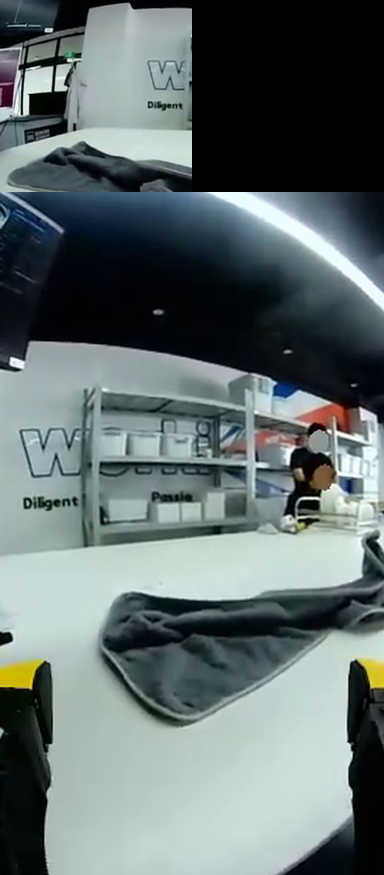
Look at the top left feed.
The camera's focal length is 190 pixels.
Estimate how far from the lens the towel at [154, 178] is. Answer in metres. -> 0.28 meters
Estimate how far from the lens pixel [180, 111] is. Answer in metres. -> 2.72 meters
Estimate how far from the lens pixel [109, 191] is. Answer in metres. -> 0.31 meters
Estimate how far from the lens pixel [132, 37] is. Answer in metres. -> 3.12 meters
Estimate how far from the lens pixel [113, 8] is. Answer in metres. -> 3.13 meters
Estimate how far from the lens pixel [76, 135] is. Answer in metres. -> 1.08 meters
